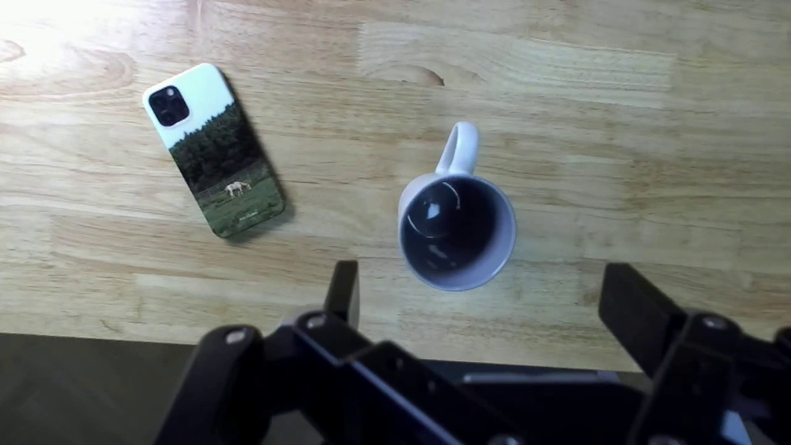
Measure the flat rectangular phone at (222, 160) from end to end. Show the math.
Actual span ≈ 15.0 cm
Edges: (175, 75), (258, 225)
Span in the image = sqrt((258 - 175)^2 + (225 - 75)^2) = 171 px
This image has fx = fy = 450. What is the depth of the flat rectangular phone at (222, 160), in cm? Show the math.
Distance from the camera = focal length * actual span / span in the image = 450 * 15.0 / 171 = 39.5 cm
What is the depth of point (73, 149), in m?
0.416
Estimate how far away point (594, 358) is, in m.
0.486
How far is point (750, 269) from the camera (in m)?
0.476
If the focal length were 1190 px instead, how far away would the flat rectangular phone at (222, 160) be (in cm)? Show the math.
Distance from the camera = focal length * actual span / span in the image = 1190 * 15.0 / 171 = 104.4 cm
